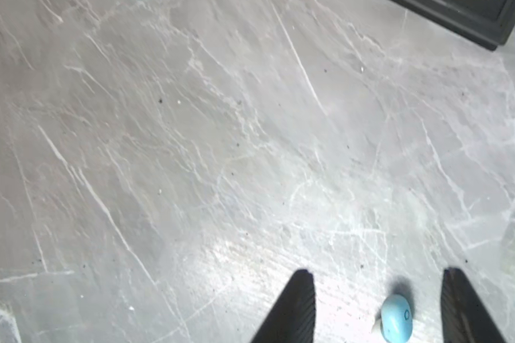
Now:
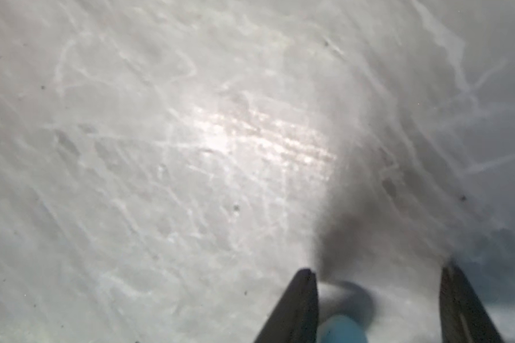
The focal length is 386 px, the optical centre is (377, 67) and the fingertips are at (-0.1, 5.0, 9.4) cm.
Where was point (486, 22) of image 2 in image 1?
[471, 183]
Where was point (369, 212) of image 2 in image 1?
[424, 268]
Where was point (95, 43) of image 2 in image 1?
[312, 184]
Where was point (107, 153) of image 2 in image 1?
[304, 236]
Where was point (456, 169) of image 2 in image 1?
[462, 246]
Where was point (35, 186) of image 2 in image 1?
[263, 253]
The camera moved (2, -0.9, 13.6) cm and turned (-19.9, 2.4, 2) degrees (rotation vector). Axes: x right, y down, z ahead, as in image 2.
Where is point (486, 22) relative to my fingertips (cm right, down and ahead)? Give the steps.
Same point in image 1: (471, 183)
Lens distortion: small
Corrected for the turn = (471, 183) rotated by (19.9, -2.4, -2) degrees = (452, 42)
Shift in x = 452 - 486 = -34 px
Pixels from centre = 452 - 377 = 75 px
Depth = (focal length * move right - pixels from centre * move ahead) / shift = (386 * 2 - 75 * 13.6) / (-34) = (772 - 1020) / (-34) = -248 / (-34) = 7.3 cm
Right of the camera = (x - centre x) * depth / focal length = (486 - 377) * 7.3 / 386 = 2.1 cm
Down from the camera = (y - centre y) * depth / focal length = (22 - 67) * 7.3 / 386 = -0.9 cm
Offset = (right, down, depth) - fingertips = (2.1, -0.9, 7.3) - (-0.1, 5.0, 9.4) = (2.2, -5.9, -2.1) cm
Would the fingertips close on that exact spot? no
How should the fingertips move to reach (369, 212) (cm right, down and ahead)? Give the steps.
Same point in image 1: (424, 268)
Lens distortion: small, but non-square pixels can throw off triangulation
Estimated depth ≈ 9.3 cm
Right of the camera ≈ -0.2 cm
Down from the camera ≈ 3.3 cm
Offset = (right, down, depth) - fingertips = (-0.2, 3.3, 9.3) - (-0.1, 5.0, 9.4) = (-0.1, -1.7, -0.1) cm
Would the fingertips close on that exact spot? maybe
